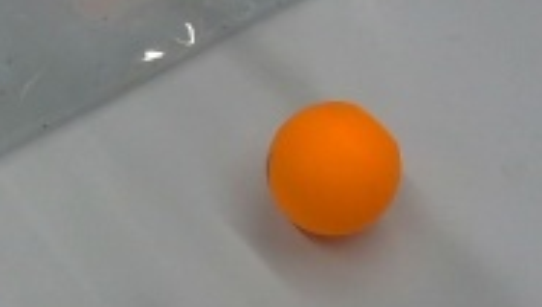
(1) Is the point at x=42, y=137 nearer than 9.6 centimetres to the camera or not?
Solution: no
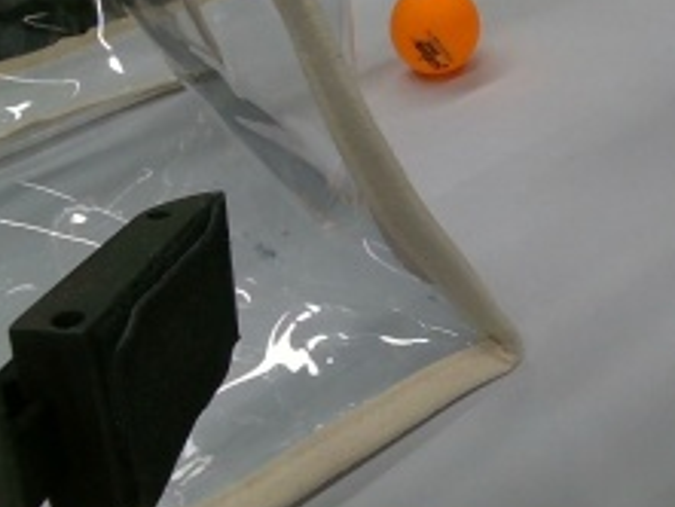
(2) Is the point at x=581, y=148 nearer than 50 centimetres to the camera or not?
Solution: yes
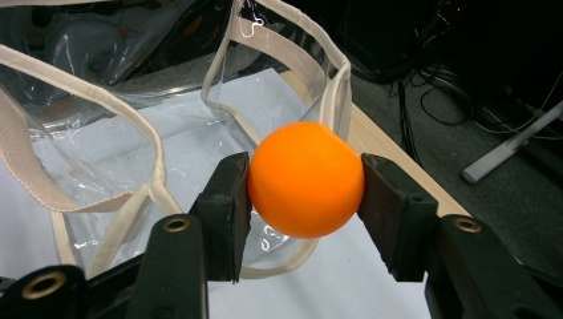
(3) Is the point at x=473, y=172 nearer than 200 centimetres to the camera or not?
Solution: yes
